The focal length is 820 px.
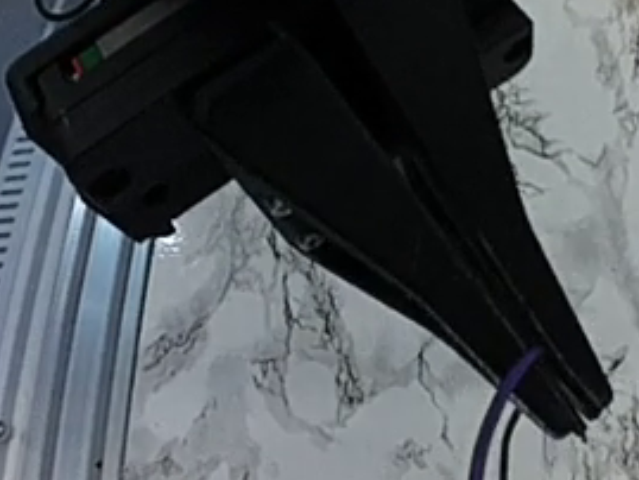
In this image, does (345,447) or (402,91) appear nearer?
(402,91)

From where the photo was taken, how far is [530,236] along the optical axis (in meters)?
0.12

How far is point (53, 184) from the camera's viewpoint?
51.6 cm

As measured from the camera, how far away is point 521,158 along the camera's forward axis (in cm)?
45.3

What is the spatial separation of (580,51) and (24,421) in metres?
0.40

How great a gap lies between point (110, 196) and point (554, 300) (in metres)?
0.08

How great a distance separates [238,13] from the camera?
0.13 metres

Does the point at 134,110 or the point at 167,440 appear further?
the point at 167,440

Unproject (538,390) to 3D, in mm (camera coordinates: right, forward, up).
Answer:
(33, 123, -24)

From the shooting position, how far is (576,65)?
0.48 metres

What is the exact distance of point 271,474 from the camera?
38.8cm

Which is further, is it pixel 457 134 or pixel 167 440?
pixel 167 440

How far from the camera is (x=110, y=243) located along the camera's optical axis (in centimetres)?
48.3

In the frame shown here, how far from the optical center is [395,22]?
12.5 cm

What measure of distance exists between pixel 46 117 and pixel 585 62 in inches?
16.31

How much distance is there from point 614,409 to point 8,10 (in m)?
0.54

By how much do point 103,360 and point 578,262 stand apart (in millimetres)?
260

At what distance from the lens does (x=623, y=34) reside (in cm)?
48.6

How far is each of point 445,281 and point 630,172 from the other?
348 mm

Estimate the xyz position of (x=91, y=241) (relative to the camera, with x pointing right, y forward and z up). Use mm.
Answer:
(-138, 486, -3)

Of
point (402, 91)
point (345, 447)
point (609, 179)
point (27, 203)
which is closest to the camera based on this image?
point (402, 91)

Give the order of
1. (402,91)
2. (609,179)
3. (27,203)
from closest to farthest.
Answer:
(402,91), (609,179), (27,203)

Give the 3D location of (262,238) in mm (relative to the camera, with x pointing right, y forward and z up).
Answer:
(-32, 459, 0)
